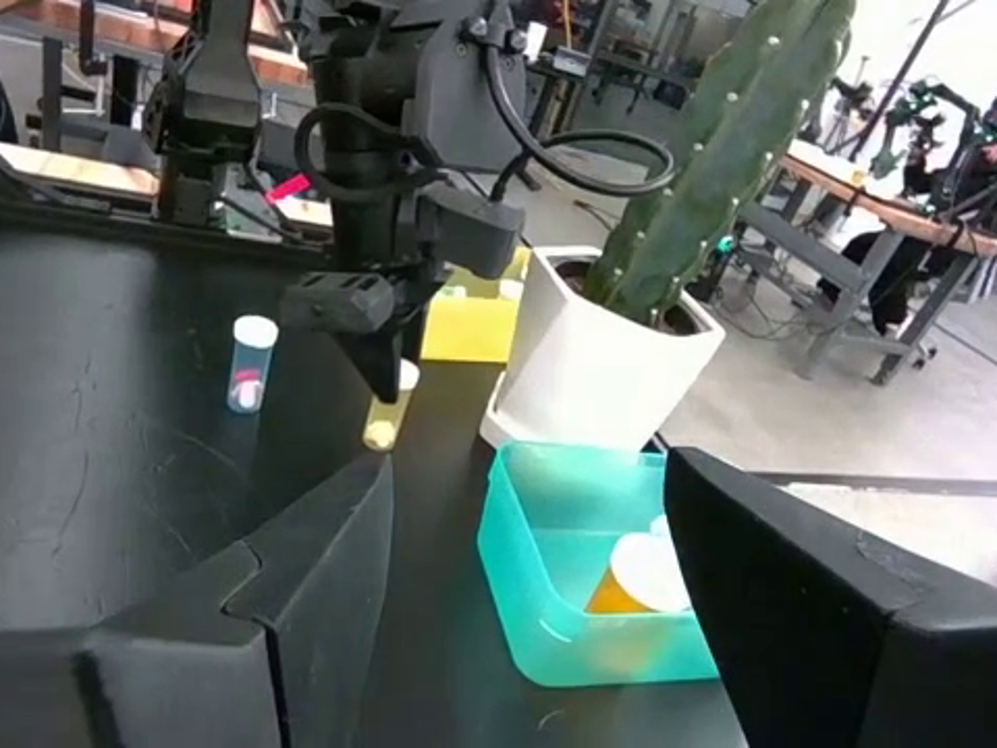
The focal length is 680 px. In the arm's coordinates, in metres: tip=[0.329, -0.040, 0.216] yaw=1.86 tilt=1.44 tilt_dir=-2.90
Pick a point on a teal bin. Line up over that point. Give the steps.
Teal bin: pixel (574, 495)
Going straight down, the gripper lands: below the image
Error right in the image ≈ 0.110 m
Error up in the image ≈ 0.253 m
Image right, in the arm's axes = (cos(yaw), sin(yaw)) = (cos(1.86), sin(1.86)) = (-0.285, 0.958)
Image up, in the arm's axes = (-sin(yaw), cos(yaw)) = (-0.958, -0.285)
Move = error right · image right + error up · image up = 0.110 · (-0.285, 0.958) + 0.253 · (-0.958, -0.285) = (-0.274, 0.033) m
Goal = tip + move = (0.329, -0.040) + (-0.274, 0.033) = (0.055, -0.007) m
Distance to move = √((-0.274)² + 0.033²) = 0.276 m
Lined up to begin with (within 0.02 m)? 0.276 ≥ 0.02, so no
